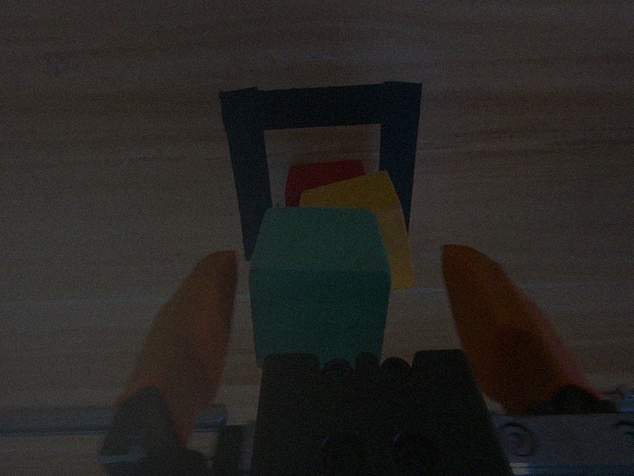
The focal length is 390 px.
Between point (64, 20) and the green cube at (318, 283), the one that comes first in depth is the green cube at (318, 283).
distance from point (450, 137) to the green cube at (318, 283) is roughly fourteen centimetres
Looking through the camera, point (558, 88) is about twenty centimetres away.
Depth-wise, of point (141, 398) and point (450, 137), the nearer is point (141, 398).
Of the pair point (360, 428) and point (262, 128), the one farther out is point (262, 128).
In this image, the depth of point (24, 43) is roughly nineteen centimetres.
